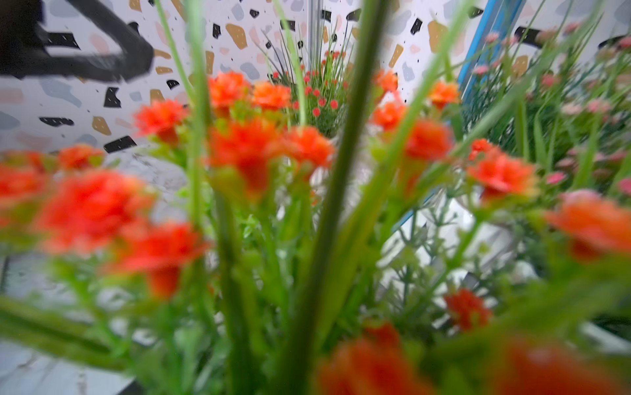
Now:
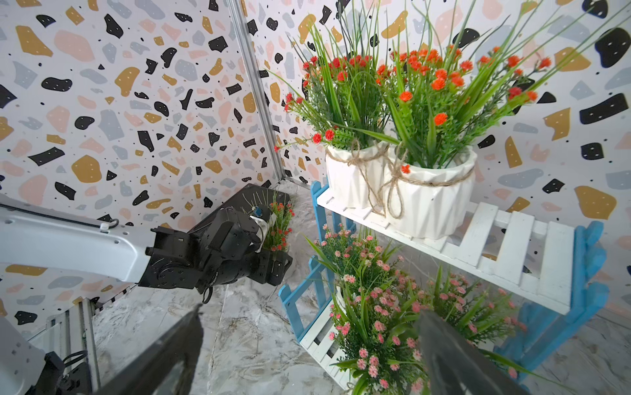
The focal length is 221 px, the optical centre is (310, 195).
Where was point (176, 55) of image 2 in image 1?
out of view
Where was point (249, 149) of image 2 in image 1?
[283, 34]
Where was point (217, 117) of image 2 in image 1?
out of view
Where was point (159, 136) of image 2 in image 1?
out of view
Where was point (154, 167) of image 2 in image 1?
out of view
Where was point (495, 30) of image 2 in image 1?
out of view
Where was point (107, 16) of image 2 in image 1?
out of view
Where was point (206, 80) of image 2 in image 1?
out of view
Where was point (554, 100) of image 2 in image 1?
out of view
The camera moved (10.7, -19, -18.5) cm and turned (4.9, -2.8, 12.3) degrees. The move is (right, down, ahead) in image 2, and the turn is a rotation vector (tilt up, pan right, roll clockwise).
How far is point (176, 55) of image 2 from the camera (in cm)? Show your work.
Match in image 1: out of view, so can't triangulate
Depth by eye ≈ 62.7 cm
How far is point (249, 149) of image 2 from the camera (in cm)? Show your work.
Match in image 1: (283, 34)
Lens distortion: small, but non-square pixels can throw off triangulation
Depth by eye ≈ 87.2 cm
